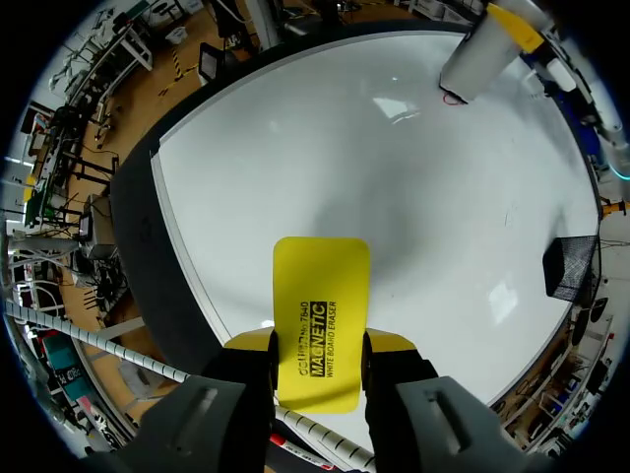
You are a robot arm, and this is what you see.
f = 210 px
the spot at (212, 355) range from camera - 18.8 cm.
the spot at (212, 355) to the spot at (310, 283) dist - 18.8 cm.
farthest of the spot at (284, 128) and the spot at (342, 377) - The spot at (284, 128).
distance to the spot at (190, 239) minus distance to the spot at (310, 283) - 9.7 cm.
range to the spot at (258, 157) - 18.7 cm.
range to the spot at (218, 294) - 18.6 cm.
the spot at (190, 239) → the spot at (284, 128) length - 15.2 cm.
